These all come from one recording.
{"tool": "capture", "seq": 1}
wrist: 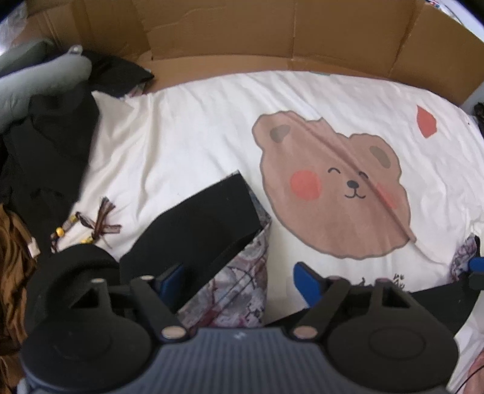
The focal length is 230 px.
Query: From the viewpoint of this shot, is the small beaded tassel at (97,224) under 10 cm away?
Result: nope
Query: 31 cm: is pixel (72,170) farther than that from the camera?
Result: nope
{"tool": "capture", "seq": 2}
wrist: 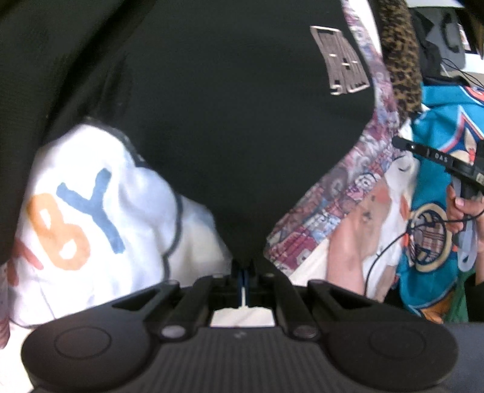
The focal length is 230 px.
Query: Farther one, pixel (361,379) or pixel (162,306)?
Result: pixel (162,306)
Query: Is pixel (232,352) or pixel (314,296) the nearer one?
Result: pixel (232,352)
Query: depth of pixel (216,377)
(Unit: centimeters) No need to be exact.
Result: 4 cm
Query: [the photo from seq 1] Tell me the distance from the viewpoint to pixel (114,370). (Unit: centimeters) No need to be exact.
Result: 4 cm
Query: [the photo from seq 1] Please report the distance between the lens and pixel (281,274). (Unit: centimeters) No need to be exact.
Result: 20 cm
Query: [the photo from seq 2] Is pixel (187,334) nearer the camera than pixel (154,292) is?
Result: yep
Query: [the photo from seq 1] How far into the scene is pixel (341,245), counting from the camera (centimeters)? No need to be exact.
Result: 20 cm
